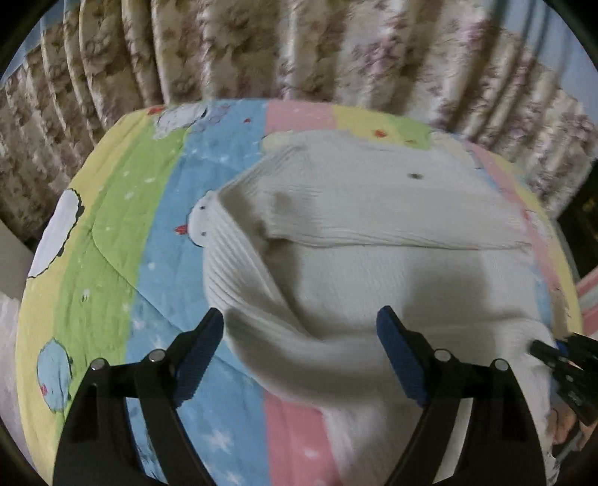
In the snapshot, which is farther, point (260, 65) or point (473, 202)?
point (260, 65)

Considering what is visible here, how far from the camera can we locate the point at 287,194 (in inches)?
8.47

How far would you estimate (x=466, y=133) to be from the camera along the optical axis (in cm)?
53.4

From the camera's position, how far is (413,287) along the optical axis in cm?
18.5

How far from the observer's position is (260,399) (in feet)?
0.437

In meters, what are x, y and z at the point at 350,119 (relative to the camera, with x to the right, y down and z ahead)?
(0.088, -0.217, 0.349)

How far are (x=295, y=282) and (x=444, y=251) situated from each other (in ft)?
0.545

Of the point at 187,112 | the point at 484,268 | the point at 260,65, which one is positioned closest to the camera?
the point at 484,268

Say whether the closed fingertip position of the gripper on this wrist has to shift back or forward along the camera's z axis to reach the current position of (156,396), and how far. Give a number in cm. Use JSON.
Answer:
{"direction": "back", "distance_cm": 8.3}

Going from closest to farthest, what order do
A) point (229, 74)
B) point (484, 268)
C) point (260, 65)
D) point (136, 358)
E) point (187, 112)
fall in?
point (136, 358) → point (484, 268) → point (187, 112) → point (229, 74) → point (260, 65)

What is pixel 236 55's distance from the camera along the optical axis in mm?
418

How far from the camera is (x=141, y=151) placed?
0.842 ft

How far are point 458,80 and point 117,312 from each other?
0.818m

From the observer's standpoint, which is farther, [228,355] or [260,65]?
[260,65]

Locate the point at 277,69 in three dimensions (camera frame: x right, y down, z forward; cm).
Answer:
(-6.0, -47.5, 48.5)

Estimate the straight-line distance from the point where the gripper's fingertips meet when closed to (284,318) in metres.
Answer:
0.014

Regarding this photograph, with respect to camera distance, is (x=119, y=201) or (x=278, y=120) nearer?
(x=119, y=201)

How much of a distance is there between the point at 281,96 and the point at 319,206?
19.43 inches

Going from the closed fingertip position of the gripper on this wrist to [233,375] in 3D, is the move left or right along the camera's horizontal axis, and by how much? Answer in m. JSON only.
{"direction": "left", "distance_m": 0.047}

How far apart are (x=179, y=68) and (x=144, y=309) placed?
0.630 meters

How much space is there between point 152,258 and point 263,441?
0.178 meters

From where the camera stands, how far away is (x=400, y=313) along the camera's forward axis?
0.560 feet

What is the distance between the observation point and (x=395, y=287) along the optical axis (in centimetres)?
18.4

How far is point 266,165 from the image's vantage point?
232mm

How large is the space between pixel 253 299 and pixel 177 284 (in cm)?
8.3

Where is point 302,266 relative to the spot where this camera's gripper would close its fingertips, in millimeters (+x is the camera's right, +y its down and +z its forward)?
(3, -18, 51)

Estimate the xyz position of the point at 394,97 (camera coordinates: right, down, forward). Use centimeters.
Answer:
(28.8, -44.8, 55.0)
